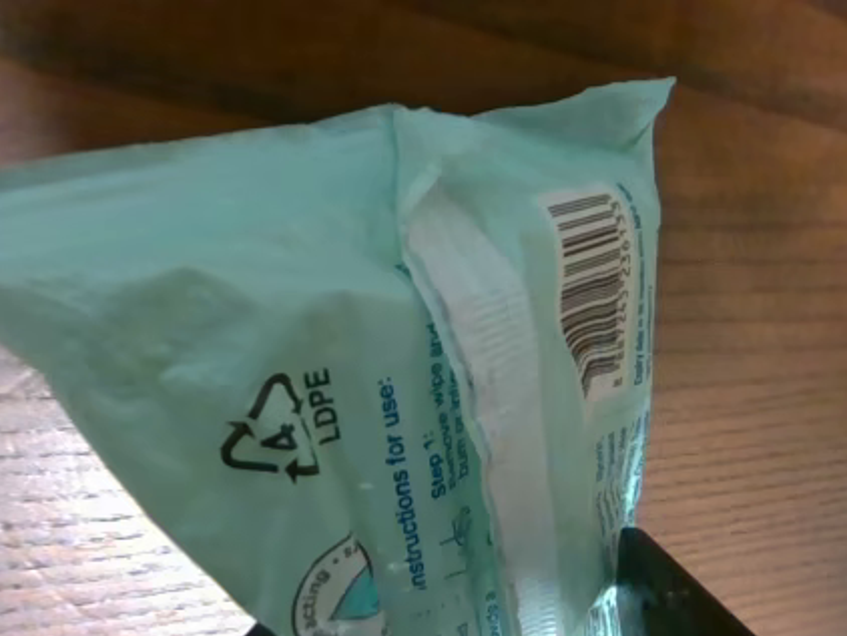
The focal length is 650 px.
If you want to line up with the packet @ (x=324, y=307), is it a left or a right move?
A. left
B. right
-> A.
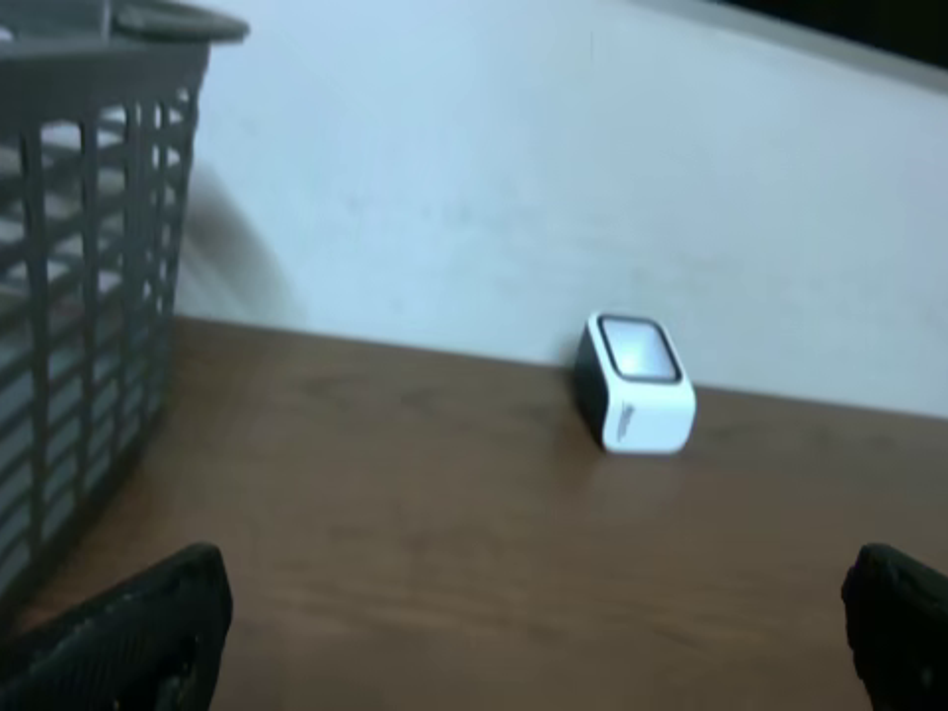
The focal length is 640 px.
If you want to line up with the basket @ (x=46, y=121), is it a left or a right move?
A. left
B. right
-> A.
